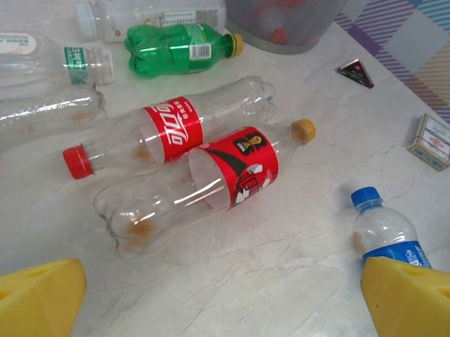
Trading the positions of the green label near x=75, y=59 and the green bottle near x=178, y=48, which of them, the green bottle near x=178, y=48 or the green label near x=75, y=59, moves to the right? the green label
If rows were numbered upward starting from the bottom edge, which of the red label near x=174, y=116 or the green label near x=75, y=59 would be in a higher-numbered row? the green label
Suppose the frame were flipped horizontally; would the green bottle near x=178, y=48 then be leftward of the green label near x=75, y=59? yes
